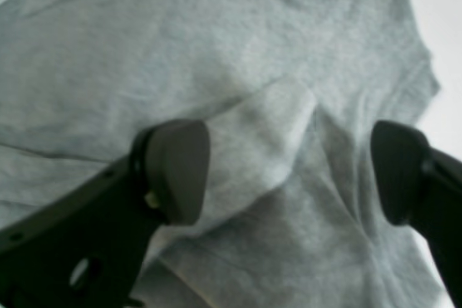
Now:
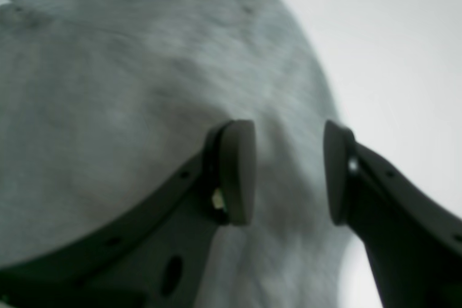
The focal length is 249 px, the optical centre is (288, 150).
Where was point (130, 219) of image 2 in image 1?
on the gripper
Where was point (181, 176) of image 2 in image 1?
on the gripper
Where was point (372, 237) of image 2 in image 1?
on the gripper
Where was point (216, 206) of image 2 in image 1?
on the gripper
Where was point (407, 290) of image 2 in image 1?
on the gripper
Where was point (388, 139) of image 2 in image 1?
out of view
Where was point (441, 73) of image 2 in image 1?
out of view
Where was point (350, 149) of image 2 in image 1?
on the gripper
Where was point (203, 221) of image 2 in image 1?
on the gripper
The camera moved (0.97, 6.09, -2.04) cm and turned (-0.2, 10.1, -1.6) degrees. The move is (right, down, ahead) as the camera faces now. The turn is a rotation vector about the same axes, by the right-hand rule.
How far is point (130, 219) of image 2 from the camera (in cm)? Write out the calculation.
In image 1: it moves with the camera, so can't triangulate
Estimated depth ≈ 6.4 cm
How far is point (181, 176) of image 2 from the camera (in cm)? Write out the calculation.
In image 1: it moves with the camera, so can't triangulate
Estimated depth ≈ 8.6 cm
